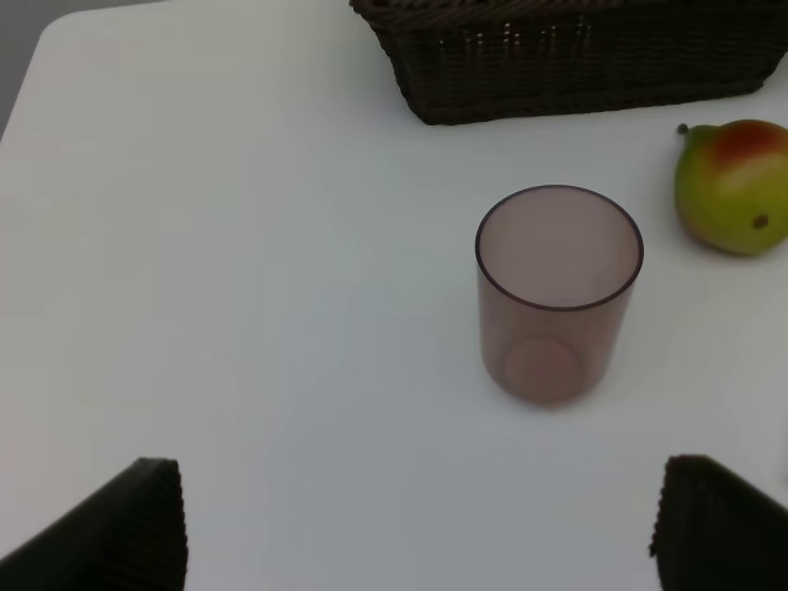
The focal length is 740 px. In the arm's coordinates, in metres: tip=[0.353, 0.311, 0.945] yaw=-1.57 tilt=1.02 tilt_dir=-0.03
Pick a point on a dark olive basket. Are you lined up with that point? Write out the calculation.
Dark olive basket: pixel (579, 62)
Going straight down, the gripper lands: below the picture
Offset right in the picture ≈ 0.117 m
Offset up in the picture ≈ 0.336 m
Picture right, in the arm's axes = (cos(yaw), sin(yaw)) = (cos(-1.57), sin(-1.57)) = (0.001, -1.000)
Picture up, in the arm's axes = (-sin(yaw), cos(yaw)) = (1.000, 0.001)
Move = offset right · picture right + offset up · picture up = 0.117 · (0.001, -1.000) + 0.336 · (1.000, 0.001) = (0.336, -0.117) m
Goal = tip + move = (0.353, 0.311) + (0.336, -0.117) = (0.689, 0.194) m
Length of the move = √(0.336² + (-0.117)²) = 0.356 m
Lined up (within 0.02 m)? 0.356 ≥ 0.02, so no
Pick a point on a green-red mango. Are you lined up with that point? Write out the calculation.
Green-red mango: pixel (734, 185)
Going straight down, the gripper lands: below the picture
Offset right in the picture ≈ 0.185 m
Offset up in the picture ≈ 0.233 m
Picture right, in the arm's axes = (cos(yaw), sin(yaw)) = (cos(-1.57), sin(-1.57)) = (0.001, -1.000)
Picture up, in the arm's axes = (-sin(yaw), cos(yaw)) = (1.000, 0.001)
Move = offset right · picture right + offset up · picture up = 0.185 · (0.001, -1.000) + 0.233 · (1.000, 0.001) = (0.233, -0.185) m
Goal = tip + move = (0.353, 0.311) + (0.233, -0.185) = (0.586, 0.126) m
Length of the move = √(0.233² + (-0.185)²) = 0.298 m
Lined up (within 0.02 m)? 0.298 ≥ 0.02, so no
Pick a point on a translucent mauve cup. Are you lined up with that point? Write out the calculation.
Translucent mauve cup: pixel (558, 292)
Going straight down, the gripper lands: below the picture
Offset right in the picture ≈ 0.087 m
Offset up in the picture ≈ 0.174 m
Picture right, in the arm's axes = (cos(yaw), sin(yaw)) = (cos(-1.57), sin(-1.57)) = (0.001, -1.000)
Picture up, in the arm's axes = (-sin(yaw), cos(yaw)) = (1.000, 0.001)
Move = offset right · picture right + offset up · picture up = 0.087 · (0.001, -1.000) + 0.174 · (1.000, 0.001) = (0.174, -0.087) m
Goal = tip + move = (0.353, 0.311) + (0.174, -0.087) = (0.527, 0.224) m
Length of the move = √(0.174² + (-0.087)²) = 0.195 m
Lined up (within 0.02 m)? 0.195 ≥ 0.02, so no
